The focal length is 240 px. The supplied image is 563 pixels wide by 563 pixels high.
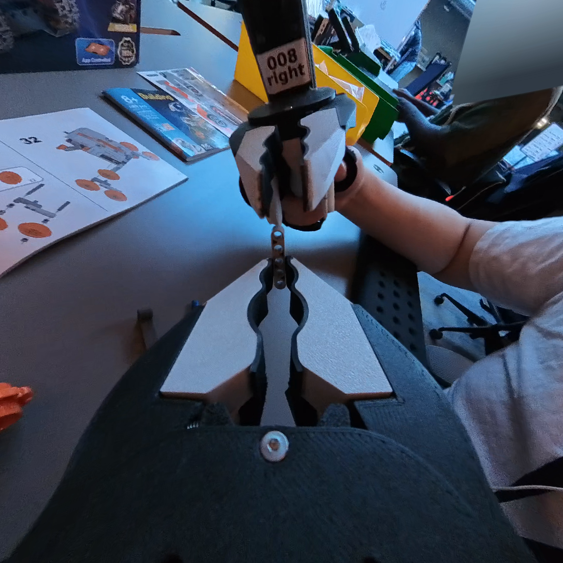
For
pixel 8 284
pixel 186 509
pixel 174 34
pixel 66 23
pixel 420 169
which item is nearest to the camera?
pixel 186 509

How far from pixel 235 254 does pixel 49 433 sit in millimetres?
174

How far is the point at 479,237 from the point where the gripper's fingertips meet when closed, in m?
0.327

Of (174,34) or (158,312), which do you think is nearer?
(158,312)

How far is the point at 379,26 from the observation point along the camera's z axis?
9.097 feet

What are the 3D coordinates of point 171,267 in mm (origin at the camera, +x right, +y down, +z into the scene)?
(-92, -12, 199)

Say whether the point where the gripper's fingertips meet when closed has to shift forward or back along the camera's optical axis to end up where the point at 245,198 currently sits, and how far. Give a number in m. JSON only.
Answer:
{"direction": "forward", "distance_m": 0.036}

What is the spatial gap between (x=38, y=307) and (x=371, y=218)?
0.339 metres

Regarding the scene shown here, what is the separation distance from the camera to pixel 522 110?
65.9 cm

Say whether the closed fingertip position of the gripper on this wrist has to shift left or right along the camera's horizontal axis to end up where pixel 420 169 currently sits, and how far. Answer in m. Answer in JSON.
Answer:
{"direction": "right", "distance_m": 0.481}

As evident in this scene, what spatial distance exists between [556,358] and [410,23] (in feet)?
13.366

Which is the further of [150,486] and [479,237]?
[479,237]

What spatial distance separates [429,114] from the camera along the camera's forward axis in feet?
3.295

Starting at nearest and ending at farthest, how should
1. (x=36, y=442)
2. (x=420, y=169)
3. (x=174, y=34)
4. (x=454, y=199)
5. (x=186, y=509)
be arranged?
(x=186, y=509) → (x=36, y=442) → (x=174, y=34) → (x=420, y=169) → (x=454, y=199)

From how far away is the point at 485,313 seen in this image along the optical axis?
196.5 centimetres

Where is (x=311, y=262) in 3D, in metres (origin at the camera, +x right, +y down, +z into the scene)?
(0.037, -0.023, 0.288)

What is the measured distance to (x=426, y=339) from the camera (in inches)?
58.43

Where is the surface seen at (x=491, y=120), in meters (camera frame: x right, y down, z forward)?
(0.621, -0.476, 0.699)

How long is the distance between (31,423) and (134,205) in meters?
0.169

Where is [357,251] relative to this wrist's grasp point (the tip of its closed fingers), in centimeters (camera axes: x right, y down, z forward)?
(11.2, -3.0, 19.5)

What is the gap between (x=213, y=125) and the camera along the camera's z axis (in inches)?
13.75

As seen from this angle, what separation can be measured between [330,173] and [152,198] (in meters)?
0.185

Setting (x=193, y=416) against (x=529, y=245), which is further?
(x=529, y=245)

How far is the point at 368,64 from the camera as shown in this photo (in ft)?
4.352

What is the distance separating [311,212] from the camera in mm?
221

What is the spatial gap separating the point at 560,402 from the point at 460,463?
10.22 inches

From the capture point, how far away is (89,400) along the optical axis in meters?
0.132
